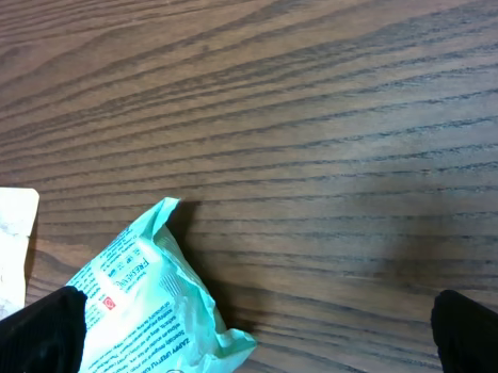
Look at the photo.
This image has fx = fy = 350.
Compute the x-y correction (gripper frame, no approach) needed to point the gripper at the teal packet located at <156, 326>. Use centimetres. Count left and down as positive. (+4.3, +3.5)
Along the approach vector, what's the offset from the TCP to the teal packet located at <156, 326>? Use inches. 1.0
